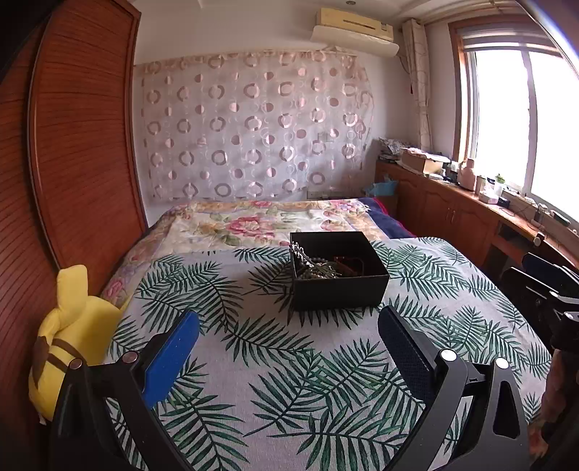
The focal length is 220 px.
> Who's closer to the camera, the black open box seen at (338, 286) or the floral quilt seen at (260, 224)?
The black open box, I think.
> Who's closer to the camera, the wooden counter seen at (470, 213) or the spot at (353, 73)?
The wooden counter seen at (470, 213), I think.
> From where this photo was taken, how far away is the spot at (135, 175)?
It's roughly 101.9 cm from the lens.
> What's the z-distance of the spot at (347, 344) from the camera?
The camera is 24.7 cm from the spot at (347, 344).
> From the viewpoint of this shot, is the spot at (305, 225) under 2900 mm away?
yes
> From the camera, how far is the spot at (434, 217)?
Roughly 144.0 cm from the viewpoint.
